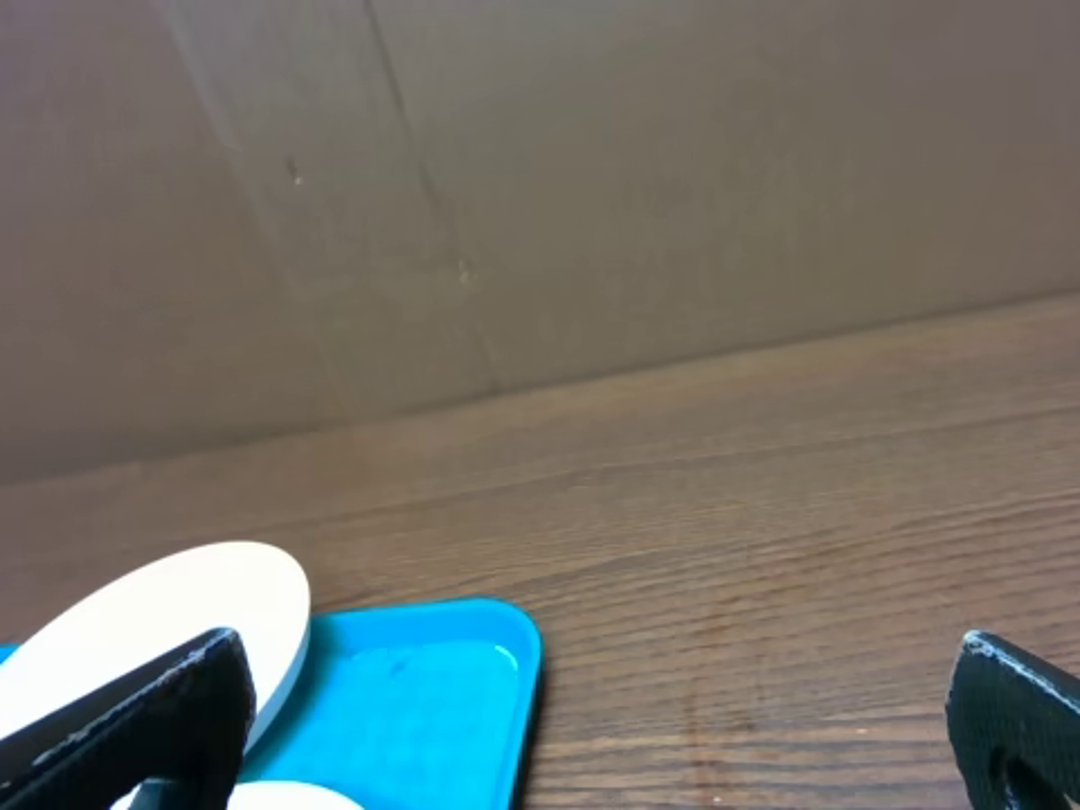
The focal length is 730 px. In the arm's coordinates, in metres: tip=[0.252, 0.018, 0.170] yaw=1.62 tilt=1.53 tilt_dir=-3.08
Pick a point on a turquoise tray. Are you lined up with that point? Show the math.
Turquoise tray: at (401, 727)
Where the gripper would land if lowered straight down: below the picture
Error right in the picture ~ -0.133 m
Error up in the picture ~ 0.158 m
Picture right, in the arm's axes = (cos(yaw), sin(yaw)) = (cos(1.62), sin(1.62)) = (-0.049, 0.999)
Picture up, in the arm's axes = (-sin(yaw), cos(yaw)) = (-0.999, -0.049)
Move = error right * picture right + error up * picture up = -0.133 * (-0.049, 0.999) + 0.158 * (-0.999, -0.049) = (-0.151, -0.141) m
New position = tip + move = (0.252, 0.018) + (-0.151, -0.141) = (0.101, -0.123) m
Length of the move = sqrt((-0.151)**2 + (-0.141)**2) = 0.207 m
Lined up (within 0.02 m)? 0.207 >= 0.02, so no
